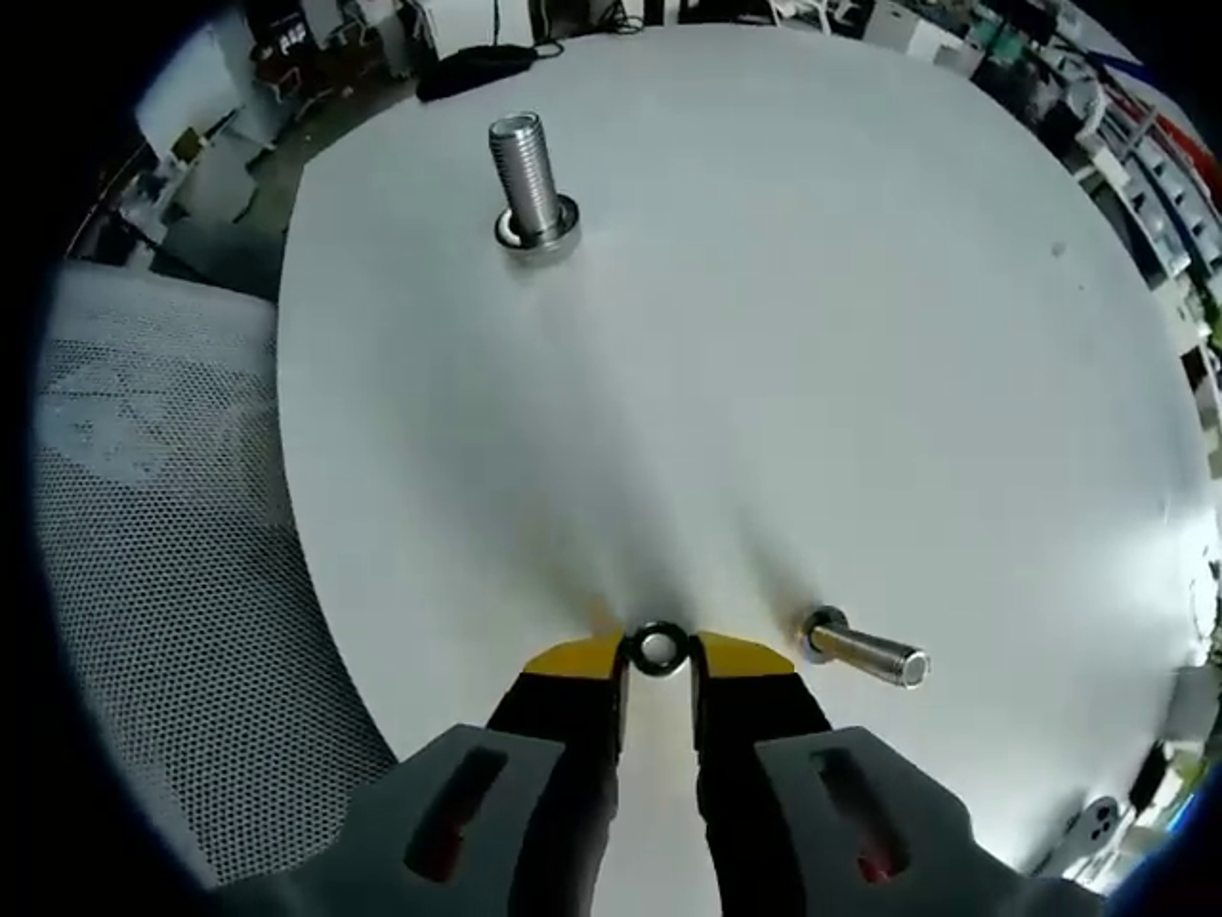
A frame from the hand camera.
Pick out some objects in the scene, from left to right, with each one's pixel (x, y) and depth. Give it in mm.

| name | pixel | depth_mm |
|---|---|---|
| silver metal bolt | [537, 220] | 136 |
| silver metal bolt | [661, 650] | 117 |
| silver metal bolt | [825, 635] | 107 |

